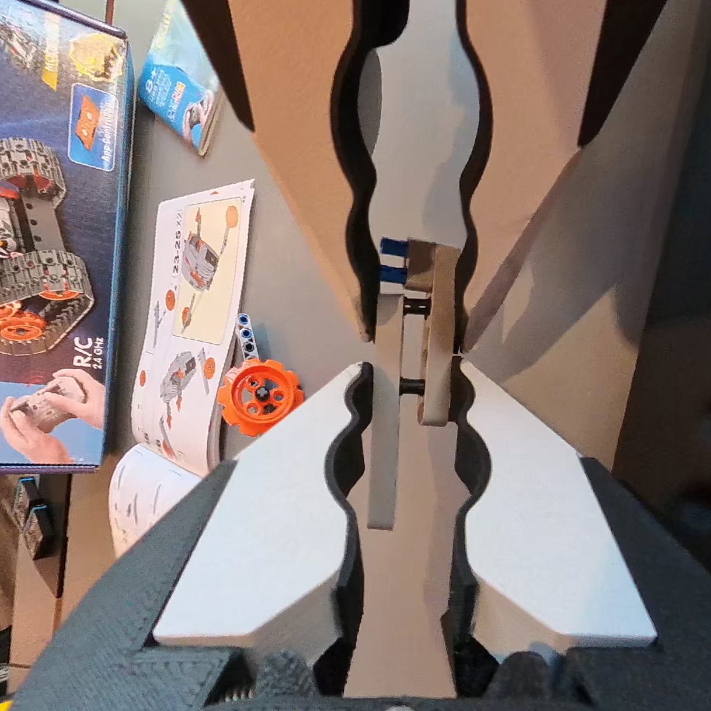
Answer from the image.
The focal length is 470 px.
Estimate the camera's range to pixel [314, 472]. A rough figure will do.
It's roughly 9 cm from the lens.
In three-dimensional space, how far apart are the orange gear wheel at [260, 396] and the open instruction booklet at [194, 309]? A rough figure will do.
roughly 13 cm
What is the Euclidean distance between the thin grey beam at [247, 333] and pixel [320, 323]? A rough figure will do.
It comes to 5 cm.
Would you say the open instruction booklet at [194, 309] lies more than 10 cm from where the camera is? True or false?
true
What's the length of the vector from pixel [94, 404] to pixel [314, 472]? A rough figure will do.
~35 cm
Seen from the camera, which is farther off, the orange gear wheel at [260, 396] or pixel [94, 404]?
Pixel [94, 404], it's more distant.
Camera-to-pixel [493, 83] range? A rough figure will do.
I'd estimate 10 cm.
